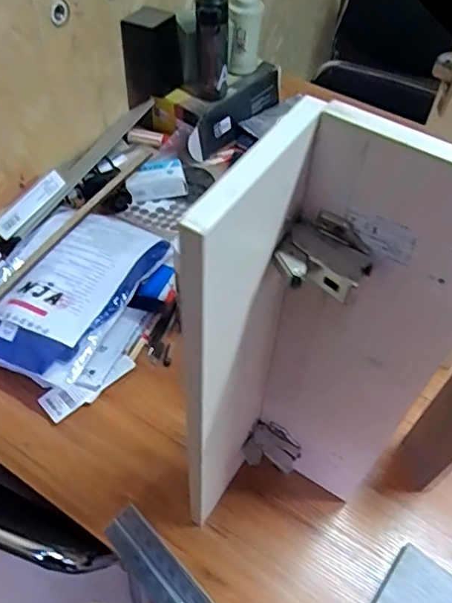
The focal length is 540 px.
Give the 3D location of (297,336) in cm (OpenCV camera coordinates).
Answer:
(7.6, 3.7, 57.4)

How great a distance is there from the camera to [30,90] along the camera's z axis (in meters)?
1.027

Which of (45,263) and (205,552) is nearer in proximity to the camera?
(205,552)

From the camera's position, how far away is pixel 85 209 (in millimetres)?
1007

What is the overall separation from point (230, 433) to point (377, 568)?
10.91 inches

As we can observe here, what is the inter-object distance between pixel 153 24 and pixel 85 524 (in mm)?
938

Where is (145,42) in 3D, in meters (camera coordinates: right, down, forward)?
(-0.169, -0.547, 1.146)

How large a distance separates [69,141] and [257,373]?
0.790 meters

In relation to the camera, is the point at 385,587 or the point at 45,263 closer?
the point at 385,587

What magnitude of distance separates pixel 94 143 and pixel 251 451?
0.811 meters

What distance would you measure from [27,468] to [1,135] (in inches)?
23.99

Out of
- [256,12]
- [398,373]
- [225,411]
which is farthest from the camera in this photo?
[256,12]

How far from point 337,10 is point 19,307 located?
171.5 cm

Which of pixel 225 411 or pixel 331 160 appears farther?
pixel 225 411

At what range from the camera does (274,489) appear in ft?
2.584

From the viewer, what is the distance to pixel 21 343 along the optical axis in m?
0.844

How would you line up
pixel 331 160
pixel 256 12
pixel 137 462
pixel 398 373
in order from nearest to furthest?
pixel 331 160 → pixel 398 373 → pixel 137 462 → pixel 256 12

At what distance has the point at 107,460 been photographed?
31.68 inches

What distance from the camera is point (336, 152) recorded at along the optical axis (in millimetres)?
393

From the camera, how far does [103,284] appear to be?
2.935ft

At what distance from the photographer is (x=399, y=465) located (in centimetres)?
79.1

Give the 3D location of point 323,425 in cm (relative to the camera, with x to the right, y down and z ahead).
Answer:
(12.2, 15.5, 67.6)

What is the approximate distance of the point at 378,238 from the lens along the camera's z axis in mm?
422
